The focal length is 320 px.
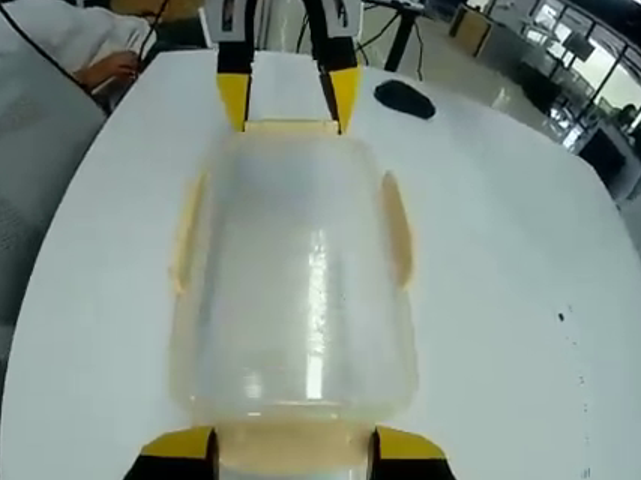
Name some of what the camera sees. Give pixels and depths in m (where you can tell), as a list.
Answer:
- white shirt (45,35)
- black mouse (406,99): 0.456 m

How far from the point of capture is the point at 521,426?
223mm

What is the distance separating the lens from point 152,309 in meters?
0.216

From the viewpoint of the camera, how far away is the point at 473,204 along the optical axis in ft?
1.232

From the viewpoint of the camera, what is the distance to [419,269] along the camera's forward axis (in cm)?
29.5

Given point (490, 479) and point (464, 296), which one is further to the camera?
point (464, 296)

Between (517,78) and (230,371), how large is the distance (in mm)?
5022

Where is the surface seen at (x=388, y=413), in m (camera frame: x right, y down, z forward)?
(0.053, 0.126, 0.205)

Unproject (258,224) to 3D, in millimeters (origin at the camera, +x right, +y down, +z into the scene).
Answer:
(-42, -11, 216)

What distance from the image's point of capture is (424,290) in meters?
0.283

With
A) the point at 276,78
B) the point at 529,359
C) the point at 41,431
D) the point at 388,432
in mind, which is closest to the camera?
the point at 388,432

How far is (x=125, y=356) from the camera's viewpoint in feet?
0.625

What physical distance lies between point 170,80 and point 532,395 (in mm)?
627

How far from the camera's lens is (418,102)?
457 mm

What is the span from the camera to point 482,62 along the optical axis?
3.516 m

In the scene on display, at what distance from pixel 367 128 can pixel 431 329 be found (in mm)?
277

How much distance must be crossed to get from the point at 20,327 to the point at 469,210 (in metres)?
0.495

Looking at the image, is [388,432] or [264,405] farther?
[264,405]
